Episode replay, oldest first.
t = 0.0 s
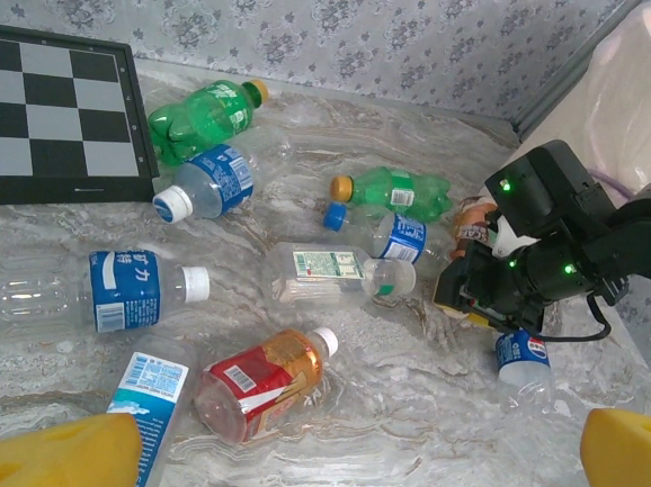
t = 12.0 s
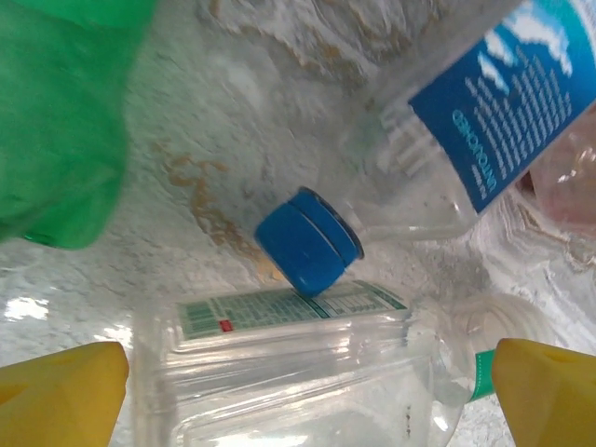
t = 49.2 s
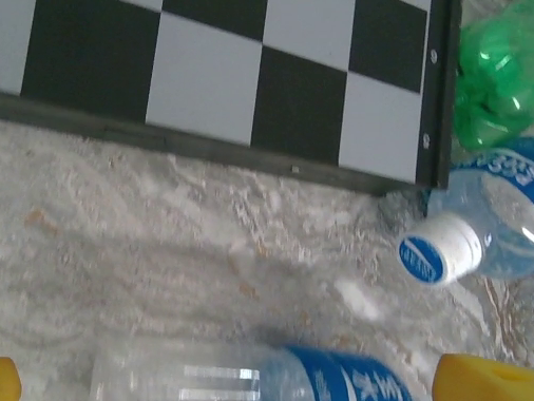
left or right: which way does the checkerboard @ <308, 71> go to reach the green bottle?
right
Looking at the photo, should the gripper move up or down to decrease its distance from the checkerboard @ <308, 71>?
up
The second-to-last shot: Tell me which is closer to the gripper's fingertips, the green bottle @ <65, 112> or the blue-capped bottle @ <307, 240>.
the blue-capped bottle
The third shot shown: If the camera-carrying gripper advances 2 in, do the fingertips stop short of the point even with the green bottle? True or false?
true
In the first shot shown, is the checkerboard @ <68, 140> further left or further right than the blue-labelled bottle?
left
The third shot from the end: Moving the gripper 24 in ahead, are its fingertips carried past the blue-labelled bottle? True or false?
true
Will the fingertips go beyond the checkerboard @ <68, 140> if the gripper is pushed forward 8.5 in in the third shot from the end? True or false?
false
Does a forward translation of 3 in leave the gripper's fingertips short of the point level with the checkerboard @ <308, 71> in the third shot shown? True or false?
true
